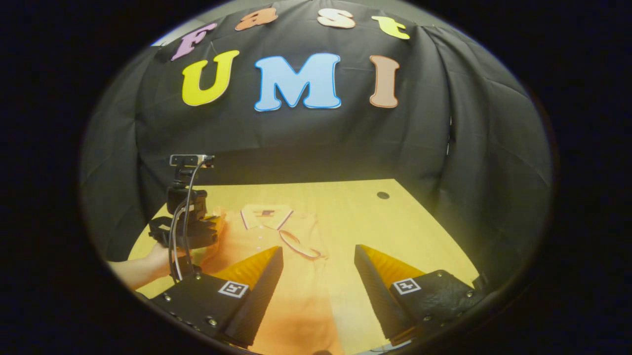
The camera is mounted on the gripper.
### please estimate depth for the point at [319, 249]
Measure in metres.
~0.369 meters

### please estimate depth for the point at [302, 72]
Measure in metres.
~0.490 meters

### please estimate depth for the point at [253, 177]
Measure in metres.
~0.678 meters

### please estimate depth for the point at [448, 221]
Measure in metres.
~0.574 meters

